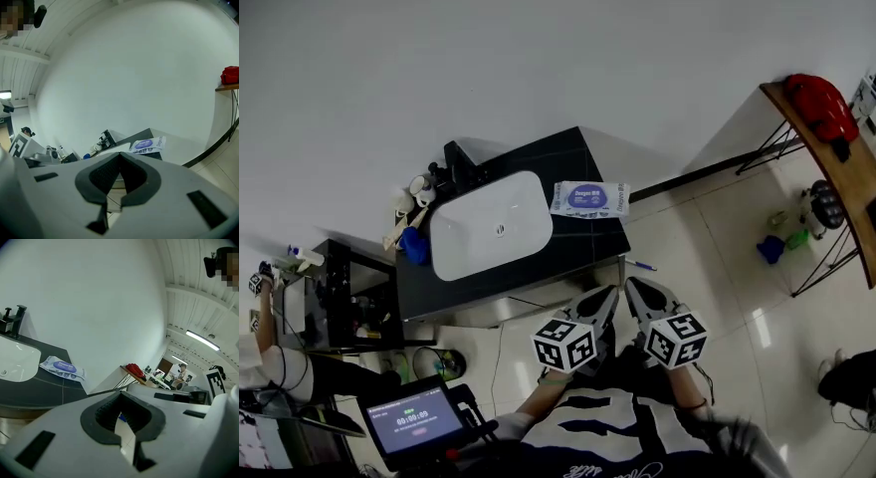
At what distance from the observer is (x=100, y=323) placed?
0.610 metres

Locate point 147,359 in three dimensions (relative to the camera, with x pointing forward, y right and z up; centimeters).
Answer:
(232.5, 97.0, -2.5)

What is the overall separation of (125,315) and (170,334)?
3.472 meters

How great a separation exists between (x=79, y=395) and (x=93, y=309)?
62.0 centimetres

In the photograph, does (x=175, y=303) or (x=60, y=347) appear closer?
(x=60, y=347)

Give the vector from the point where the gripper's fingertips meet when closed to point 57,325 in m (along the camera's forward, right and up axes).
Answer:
(0.261, -0.443, 0.288)

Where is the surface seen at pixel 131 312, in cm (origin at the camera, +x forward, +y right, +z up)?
(81.1, 16.2, 60.5)

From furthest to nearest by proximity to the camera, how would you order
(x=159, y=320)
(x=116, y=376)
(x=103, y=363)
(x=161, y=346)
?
1. (x=161, y=346)
2. (x=159, y=320)
3. (x=116, y=376)
4. (x=103, y=363)

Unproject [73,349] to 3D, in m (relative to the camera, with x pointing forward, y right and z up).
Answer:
(0.556, -0.403, 0.076)

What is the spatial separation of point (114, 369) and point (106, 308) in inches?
35.17

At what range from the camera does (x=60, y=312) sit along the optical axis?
1.139ft

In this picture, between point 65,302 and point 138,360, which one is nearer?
point 65,302

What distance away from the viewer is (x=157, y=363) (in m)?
3.341

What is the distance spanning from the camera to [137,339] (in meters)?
1.242

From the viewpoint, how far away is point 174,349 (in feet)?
11.959

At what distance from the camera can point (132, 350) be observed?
4.292 ft

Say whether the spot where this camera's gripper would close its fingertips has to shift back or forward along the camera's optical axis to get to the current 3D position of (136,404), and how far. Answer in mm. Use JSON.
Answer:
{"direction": "back", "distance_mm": 39}

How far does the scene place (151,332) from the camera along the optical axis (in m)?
1.530

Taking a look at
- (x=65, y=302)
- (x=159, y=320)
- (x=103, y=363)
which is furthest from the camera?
(x=159, y=320)

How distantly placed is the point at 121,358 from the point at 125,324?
0.537 meters

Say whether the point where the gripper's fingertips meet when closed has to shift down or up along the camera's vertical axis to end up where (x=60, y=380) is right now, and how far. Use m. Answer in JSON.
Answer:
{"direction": "down", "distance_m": 0.040}

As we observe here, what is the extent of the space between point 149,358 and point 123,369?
5.222ft

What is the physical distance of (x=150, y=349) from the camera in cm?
207.3

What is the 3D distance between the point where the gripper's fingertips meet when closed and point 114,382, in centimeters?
141.5

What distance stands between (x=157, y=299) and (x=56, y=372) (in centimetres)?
184.1

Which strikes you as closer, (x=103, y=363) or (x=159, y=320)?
(x=103, y=363)

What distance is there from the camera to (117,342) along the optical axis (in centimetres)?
91.6
